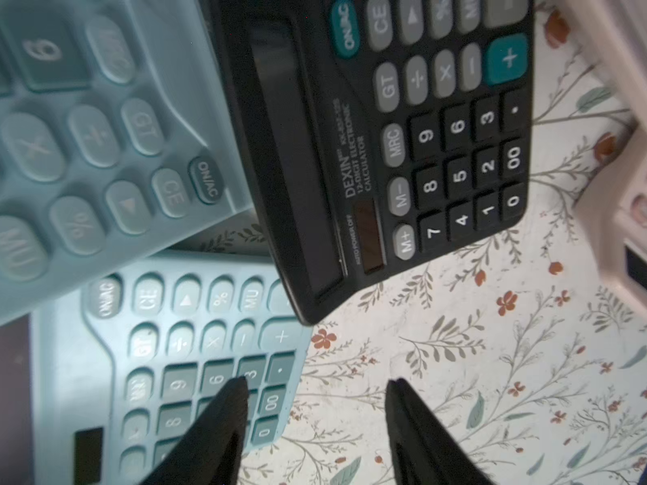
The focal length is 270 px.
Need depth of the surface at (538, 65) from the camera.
15.0 cm
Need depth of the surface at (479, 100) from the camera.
12.3 cm
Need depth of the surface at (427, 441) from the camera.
6.6 cm
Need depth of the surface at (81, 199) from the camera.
8.2 cm
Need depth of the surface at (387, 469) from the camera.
22.7 cm
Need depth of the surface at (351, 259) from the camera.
12.2 cm
